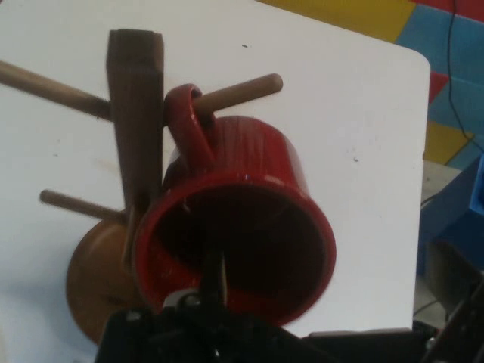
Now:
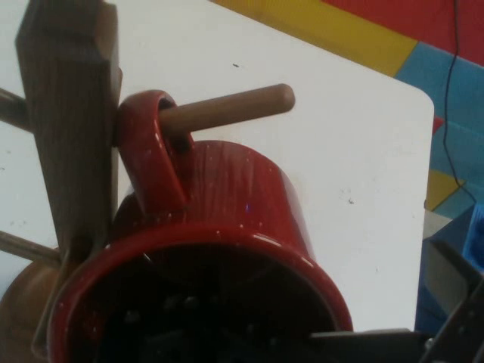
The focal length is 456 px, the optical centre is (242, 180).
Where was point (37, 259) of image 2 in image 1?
[106, 217]
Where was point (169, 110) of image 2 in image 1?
[198, 97]
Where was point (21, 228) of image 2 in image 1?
hidden
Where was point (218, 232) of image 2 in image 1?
[239, 176]
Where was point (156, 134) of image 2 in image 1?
[192, 115]
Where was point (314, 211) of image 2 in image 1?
[323, 171]
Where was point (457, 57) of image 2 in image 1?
[456, 15]
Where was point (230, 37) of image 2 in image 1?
[236, 20]
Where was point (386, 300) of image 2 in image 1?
[390, 242]
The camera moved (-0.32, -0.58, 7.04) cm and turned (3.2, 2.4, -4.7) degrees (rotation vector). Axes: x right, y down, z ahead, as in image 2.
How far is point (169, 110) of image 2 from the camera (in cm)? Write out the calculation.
Match in image 1: (198, 97)
Lens distortion: small
Without the rotation = (198, 97) rotated by (-3.2, -2.4, 4.7) degrees = (185, 119)
Shift in x = 185 − 169 = 16 px
Pixels from centre = 185 − 242 = -57 px
Depth = (focal length × move right − pixels from centre × move ahead) / shift = (456 × (-0.32) − (-57) × 7.04) / 16 = (-145.92 − (-401.28)) / 16 = 255.36 / 16 = 16.0 cm
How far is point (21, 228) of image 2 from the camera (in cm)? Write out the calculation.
Match in image 1: hidden, so can't triangulate
Depth ≈ 40.6 cm
